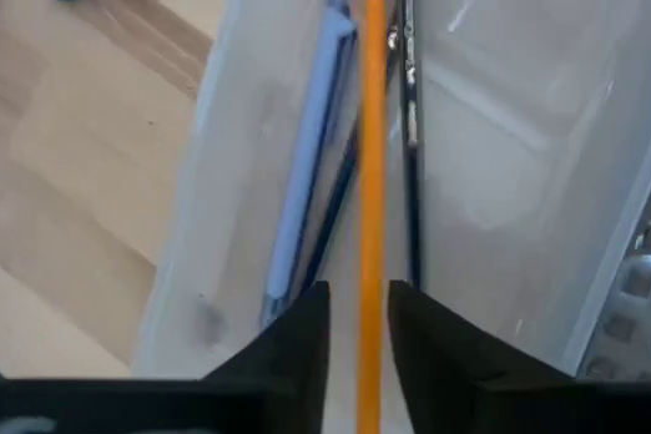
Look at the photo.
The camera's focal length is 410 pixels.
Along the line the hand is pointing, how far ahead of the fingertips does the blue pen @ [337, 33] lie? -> about 7 cm
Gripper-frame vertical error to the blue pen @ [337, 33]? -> up: 7 cm
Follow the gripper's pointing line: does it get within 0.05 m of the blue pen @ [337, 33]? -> no
